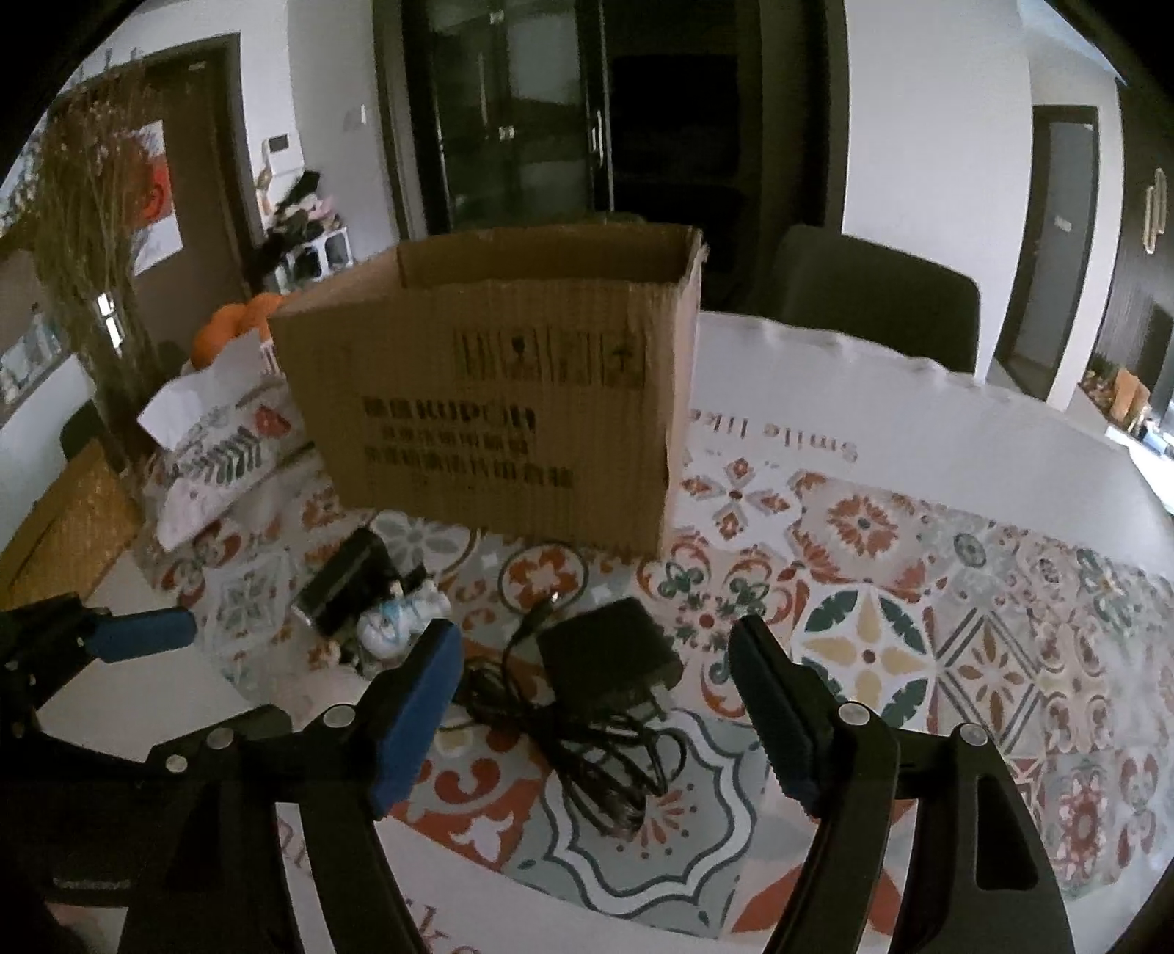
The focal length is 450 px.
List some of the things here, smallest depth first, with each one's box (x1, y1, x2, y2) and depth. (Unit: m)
1. black power adapter: [536, 597, 683, 719], 0.177 m
2. cardboard box: [271, 224, 704, 555], 0.184 m
3. small white figurine: [357, 578, 451, 666], 0.198 m
4. white patterned bag: [156, 378, 308, 552], 0.291 m
5. orange fruit: [237, 292, 284, 342], 0.392 m
6. dark chair: [763, 225, 980, 373], 0.530 m

